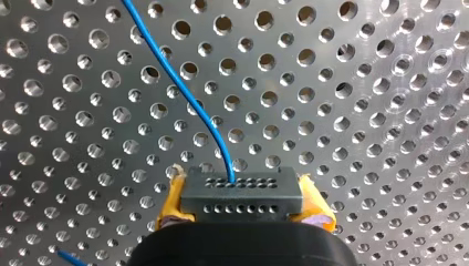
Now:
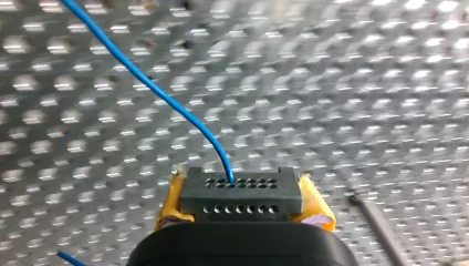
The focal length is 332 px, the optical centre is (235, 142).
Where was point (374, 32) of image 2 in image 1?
out of view
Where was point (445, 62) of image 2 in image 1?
out of view
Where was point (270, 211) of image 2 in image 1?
moved
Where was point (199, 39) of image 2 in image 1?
out of view
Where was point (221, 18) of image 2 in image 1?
out of view
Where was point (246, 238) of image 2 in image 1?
on the gripper
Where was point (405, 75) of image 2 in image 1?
out of view
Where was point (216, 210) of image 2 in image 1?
moved
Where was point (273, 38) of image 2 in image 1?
out of view
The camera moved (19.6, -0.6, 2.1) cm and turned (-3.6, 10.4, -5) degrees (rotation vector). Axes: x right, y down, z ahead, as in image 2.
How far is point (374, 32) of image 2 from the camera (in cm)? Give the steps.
Match in image 1: out of view, so can't triangulate
Depth: about 19.0 cm
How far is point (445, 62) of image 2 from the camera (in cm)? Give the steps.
Match in image 1: out of view, so can't triangulate
Depth: about 20.8 cm
